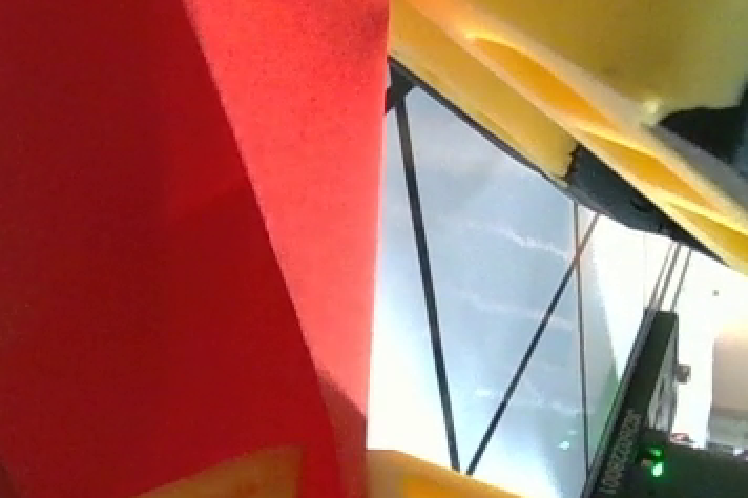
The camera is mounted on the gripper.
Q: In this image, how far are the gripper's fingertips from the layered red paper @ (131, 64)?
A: Approximately 5.2 cm.
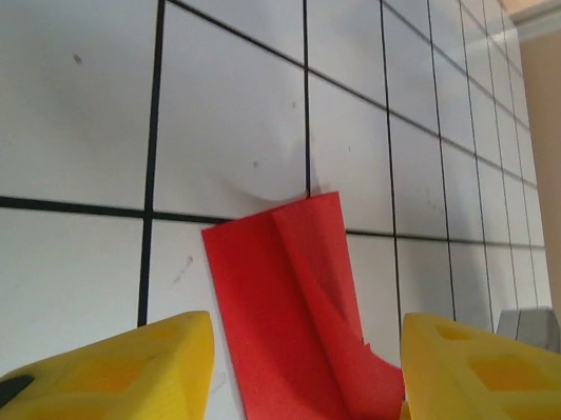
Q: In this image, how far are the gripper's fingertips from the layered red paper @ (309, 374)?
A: Approximately 14.6 cm.
